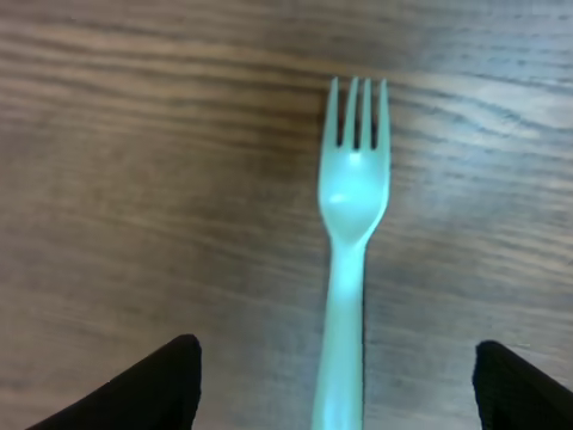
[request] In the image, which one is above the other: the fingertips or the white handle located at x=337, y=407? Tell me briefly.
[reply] The fingertips appear above the white handle located at x=337, y=407 in the image.
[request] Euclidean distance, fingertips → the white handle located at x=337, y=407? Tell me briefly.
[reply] Around 3.0 in, I'd say.
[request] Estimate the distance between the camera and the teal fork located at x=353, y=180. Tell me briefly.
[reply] That's 5.3 in.
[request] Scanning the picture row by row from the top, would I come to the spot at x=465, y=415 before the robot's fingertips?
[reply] No.
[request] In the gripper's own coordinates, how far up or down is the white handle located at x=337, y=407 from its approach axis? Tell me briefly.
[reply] Move 2.6 in down.
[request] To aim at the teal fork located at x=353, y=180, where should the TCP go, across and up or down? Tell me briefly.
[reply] Shift it 0.2 in to the right and 0.9 in up.
